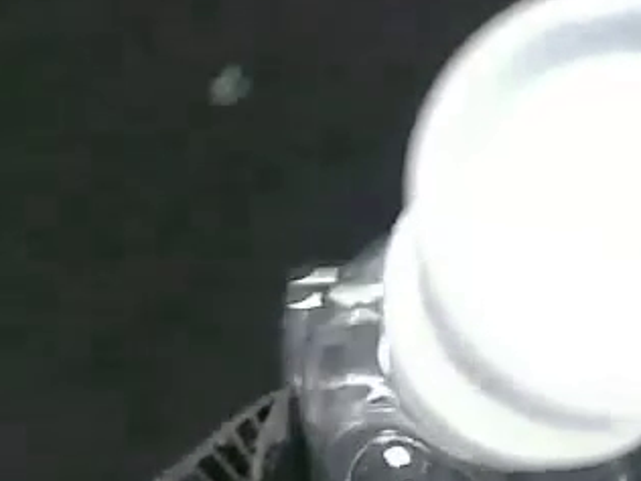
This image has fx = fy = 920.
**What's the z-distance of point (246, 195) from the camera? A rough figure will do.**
About 29cm

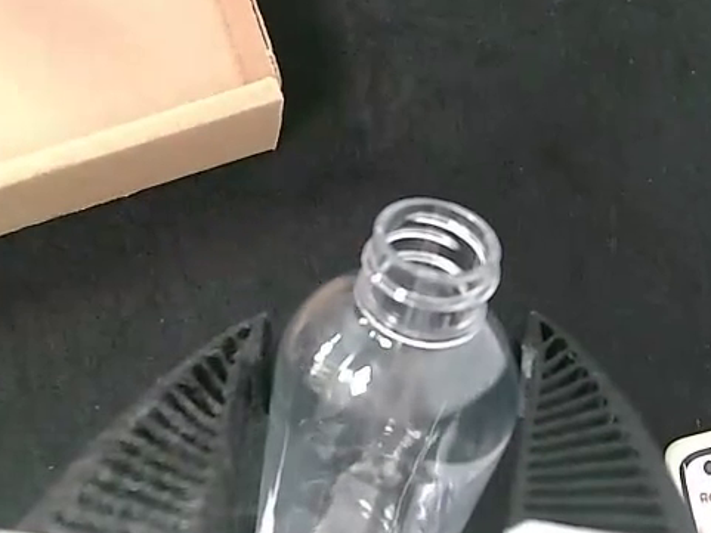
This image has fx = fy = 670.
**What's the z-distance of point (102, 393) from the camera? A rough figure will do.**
About 22cm

